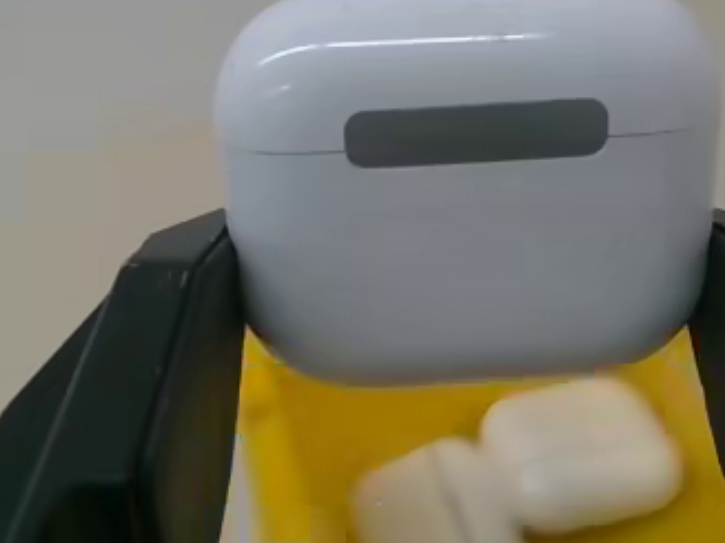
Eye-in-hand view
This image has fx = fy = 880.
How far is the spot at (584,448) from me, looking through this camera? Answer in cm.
23.4 centimeters
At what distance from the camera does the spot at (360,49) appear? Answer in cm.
7.7 centimeters
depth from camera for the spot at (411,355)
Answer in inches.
3.5 inches
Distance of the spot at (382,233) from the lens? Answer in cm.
8.3 centimeters
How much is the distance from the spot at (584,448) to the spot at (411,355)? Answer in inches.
6.2 inches
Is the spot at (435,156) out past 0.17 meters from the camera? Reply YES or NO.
NO
